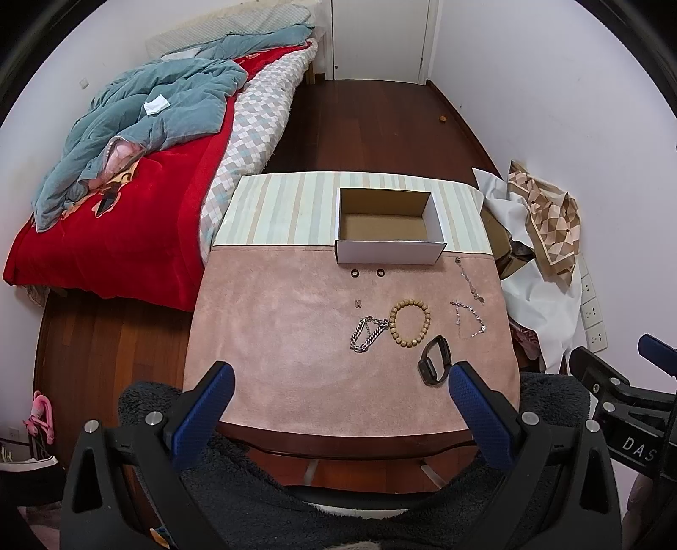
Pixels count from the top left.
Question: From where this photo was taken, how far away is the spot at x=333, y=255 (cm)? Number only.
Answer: 46.6

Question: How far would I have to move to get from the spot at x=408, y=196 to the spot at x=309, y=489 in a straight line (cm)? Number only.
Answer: 55.5

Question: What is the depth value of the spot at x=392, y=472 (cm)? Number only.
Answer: 65.5

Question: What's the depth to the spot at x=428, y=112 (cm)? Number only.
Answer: 154.0

